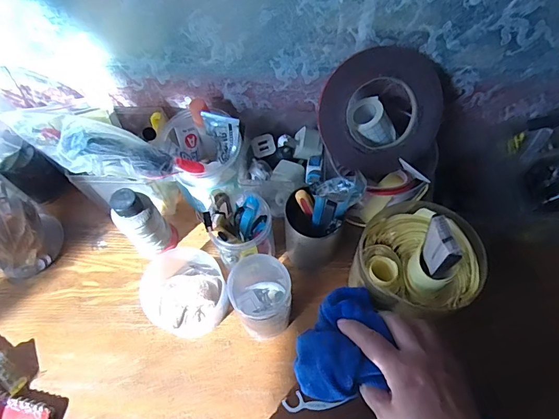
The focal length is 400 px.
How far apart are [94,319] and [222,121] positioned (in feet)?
0.979

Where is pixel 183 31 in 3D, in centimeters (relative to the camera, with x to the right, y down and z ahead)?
(-10.3, -19.1, 43.1)

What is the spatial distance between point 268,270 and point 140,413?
0.765 ft

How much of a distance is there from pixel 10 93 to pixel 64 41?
0.133 metres

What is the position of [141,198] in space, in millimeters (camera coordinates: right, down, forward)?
(-161, -13, 468)

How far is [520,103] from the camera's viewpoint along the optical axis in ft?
1.627

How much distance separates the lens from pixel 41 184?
22.11 inches

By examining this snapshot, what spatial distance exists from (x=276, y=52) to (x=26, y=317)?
0.455 metres

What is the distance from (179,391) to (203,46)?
396 millimetres

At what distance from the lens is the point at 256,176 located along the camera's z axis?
524 mm

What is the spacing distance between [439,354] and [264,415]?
0.729 ft

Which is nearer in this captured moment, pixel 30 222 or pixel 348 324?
pixel 348 324

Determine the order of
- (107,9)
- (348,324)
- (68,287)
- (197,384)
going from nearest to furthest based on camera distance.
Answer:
(348,324)
(107,9)
(197,384)
(68,287)

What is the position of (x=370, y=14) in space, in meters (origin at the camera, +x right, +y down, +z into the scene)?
(0.091, -0.195, 0.403)

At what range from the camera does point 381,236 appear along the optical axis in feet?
1.489

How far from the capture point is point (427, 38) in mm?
423

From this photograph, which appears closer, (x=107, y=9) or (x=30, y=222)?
(x=107, y=9)

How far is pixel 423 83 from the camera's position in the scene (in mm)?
441

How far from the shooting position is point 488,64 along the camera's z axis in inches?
17.55

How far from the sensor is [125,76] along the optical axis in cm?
48.6

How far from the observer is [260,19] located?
16.29 inches

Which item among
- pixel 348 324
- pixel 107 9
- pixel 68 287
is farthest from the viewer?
pixel 68 287

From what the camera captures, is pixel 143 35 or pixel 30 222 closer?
pixel 143 35
